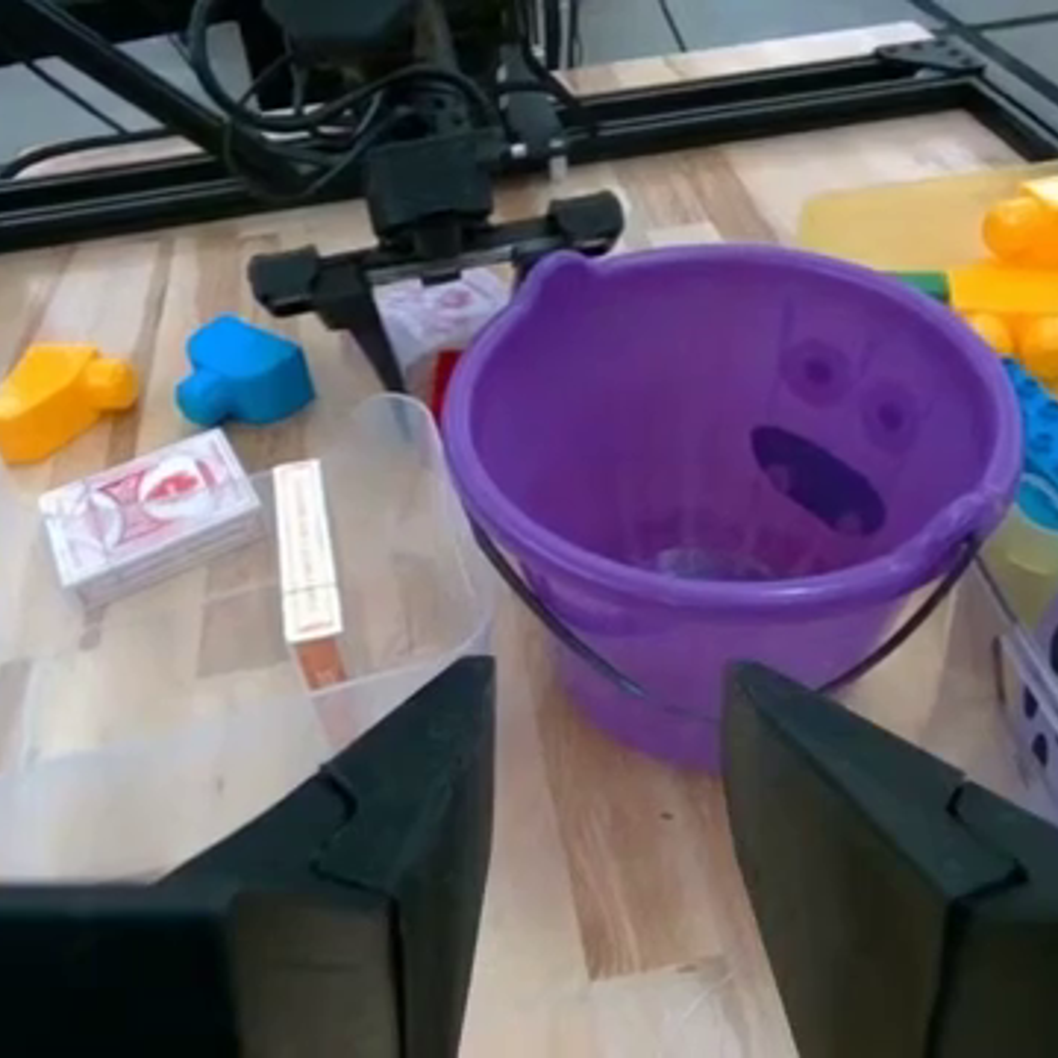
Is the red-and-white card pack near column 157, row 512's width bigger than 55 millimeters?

Yes.

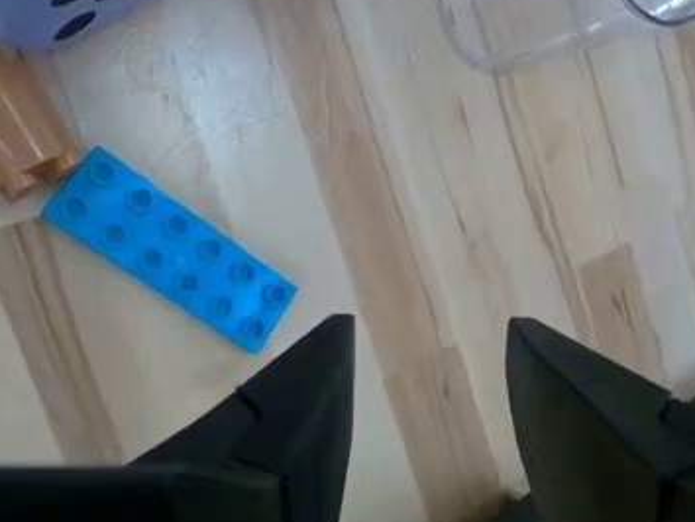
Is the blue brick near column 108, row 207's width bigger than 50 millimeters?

No.

